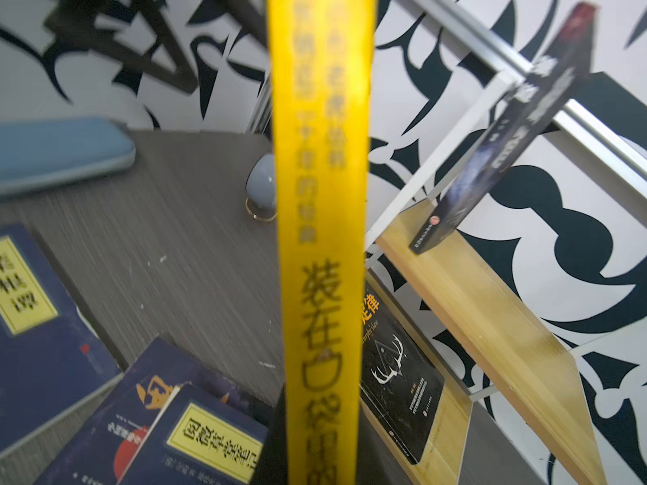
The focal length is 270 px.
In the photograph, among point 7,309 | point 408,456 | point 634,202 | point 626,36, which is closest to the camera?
point 7,309

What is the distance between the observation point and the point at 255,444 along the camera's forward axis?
0.26 meters

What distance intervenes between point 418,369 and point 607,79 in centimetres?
46.6

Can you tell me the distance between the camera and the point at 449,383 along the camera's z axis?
460 millimetres

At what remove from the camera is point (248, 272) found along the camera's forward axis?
421 millimetres

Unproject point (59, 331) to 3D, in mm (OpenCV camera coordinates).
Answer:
(-242, 76, 251)

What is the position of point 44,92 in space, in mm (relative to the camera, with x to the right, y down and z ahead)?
(-415, -210, 413)

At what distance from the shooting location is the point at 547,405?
25.7cm

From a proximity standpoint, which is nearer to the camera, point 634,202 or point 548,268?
point 634,202

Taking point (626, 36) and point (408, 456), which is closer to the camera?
point (408, 456)

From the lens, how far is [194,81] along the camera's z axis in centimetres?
20.7

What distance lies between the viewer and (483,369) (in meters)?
0.25

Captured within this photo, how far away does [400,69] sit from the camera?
523 millimetres

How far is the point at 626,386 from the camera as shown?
444 millimetres

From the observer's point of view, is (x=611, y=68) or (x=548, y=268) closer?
(x=611, y=68)

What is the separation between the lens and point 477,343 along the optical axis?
0.26m

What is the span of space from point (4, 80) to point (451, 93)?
67.0 cm

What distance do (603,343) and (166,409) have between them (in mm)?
508

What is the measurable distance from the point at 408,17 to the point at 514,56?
20.1 cm

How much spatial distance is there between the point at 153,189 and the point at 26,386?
0.27 m

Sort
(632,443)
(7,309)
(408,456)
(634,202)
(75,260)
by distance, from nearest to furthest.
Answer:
(7,309) → (75,260) → (408,456) → (634,202) → (632,443)

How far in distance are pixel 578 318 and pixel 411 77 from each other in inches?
19.64

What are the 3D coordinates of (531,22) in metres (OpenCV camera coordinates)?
(0.308, -0.304, 0.401)
